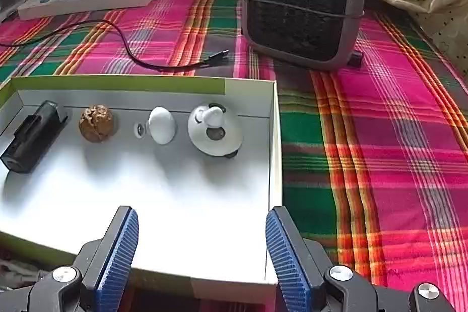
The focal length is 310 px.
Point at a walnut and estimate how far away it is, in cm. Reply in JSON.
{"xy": [96, 123], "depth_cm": 21.7}
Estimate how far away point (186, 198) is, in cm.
19.2
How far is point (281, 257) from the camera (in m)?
0.094
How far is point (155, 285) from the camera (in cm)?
13.7
